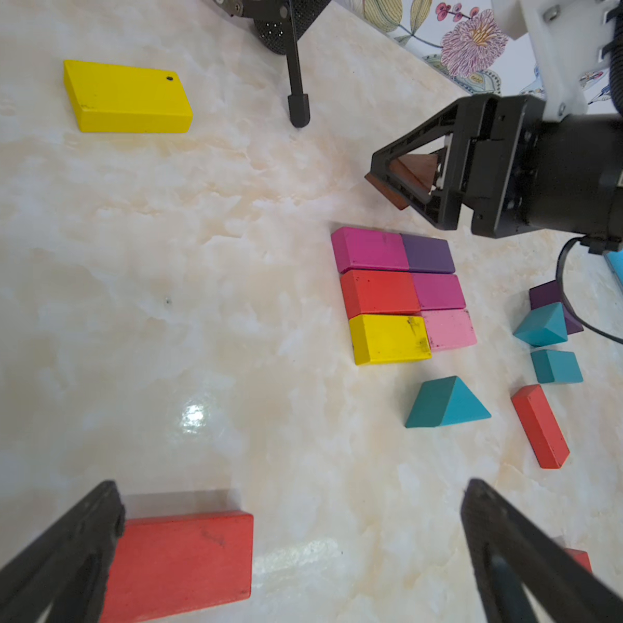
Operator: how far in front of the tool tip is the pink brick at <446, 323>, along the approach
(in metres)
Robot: Approximately 0.173 m
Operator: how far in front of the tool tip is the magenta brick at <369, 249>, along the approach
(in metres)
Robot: Approximately 0.179 m
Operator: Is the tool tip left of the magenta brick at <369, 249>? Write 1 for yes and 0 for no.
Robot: 1
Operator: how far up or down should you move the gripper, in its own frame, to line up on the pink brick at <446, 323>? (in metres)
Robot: 0.047 m down
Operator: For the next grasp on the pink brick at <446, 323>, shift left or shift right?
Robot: Right
